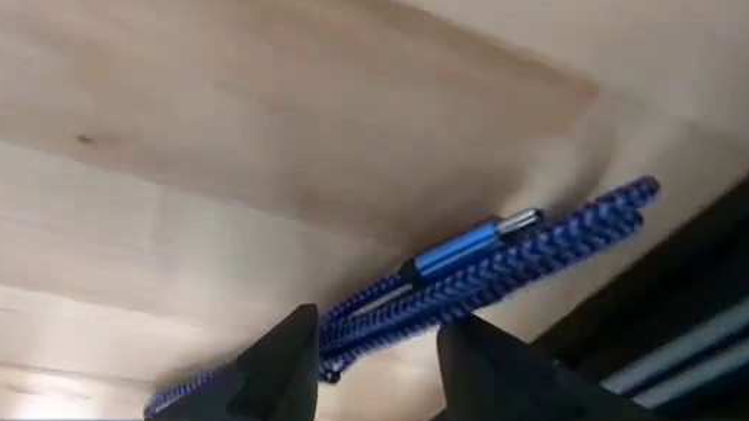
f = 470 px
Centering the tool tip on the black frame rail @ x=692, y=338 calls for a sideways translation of 60 millimetres right.
